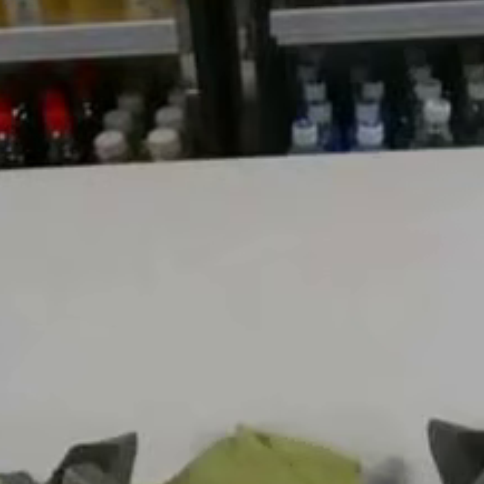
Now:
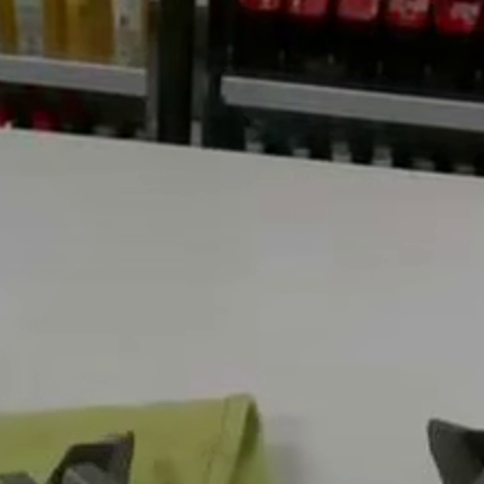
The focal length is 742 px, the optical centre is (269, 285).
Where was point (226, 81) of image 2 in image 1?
[274, 17]
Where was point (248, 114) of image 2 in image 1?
[303, 51]
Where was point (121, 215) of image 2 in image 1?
[214, 323]
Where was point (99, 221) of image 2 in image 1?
[180, 348]
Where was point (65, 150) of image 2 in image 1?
[97, 196]
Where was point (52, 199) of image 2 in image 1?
[93, 308]
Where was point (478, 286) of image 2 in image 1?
out of view
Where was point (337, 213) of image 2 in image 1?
out of view
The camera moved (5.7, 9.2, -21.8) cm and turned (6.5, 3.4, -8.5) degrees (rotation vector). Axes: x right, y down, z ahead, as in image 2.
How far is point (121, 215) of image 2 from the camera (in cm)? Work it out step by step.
Same point in image 1: (214, 323)
Lens distortion: small
Without the rotation = (214, 323) rotated by (-6.5, -3.4, 8.5) degrees = (157, 396)
Parallax in y = 396 - 215 = 181 px
Pixels from centre = 396 - 285 = 111 px
Depth = (focal length * move down - pixels from centre * move ahead) / parallax = (742 * 9.2 - 111 * (-21.8)) / 181 = (6826.4 - (-2419.8)) / 181 = 9246.2 / 181 = 51.1 cm
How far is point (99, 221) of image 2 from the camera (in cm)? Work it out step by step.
Same point in image 1: (180, 348)
Lens distortion: small
Without the rotation = (180, 348) rotated by (-6.5, -3.4, 8.5) degrees = (118, 417)
Parallax in y = 417 - 221 = 196 px
Pixels from centre = 417 - 285 = 132 px
Depth = (focal length * move down - pixels from centre * move ahead) / parallax = (742 * 9.2 - 132 * (-21.8)) / 196 = (6826.4 - (-2877.6)) / 196 = 9704 / 196 = 49.5 cm
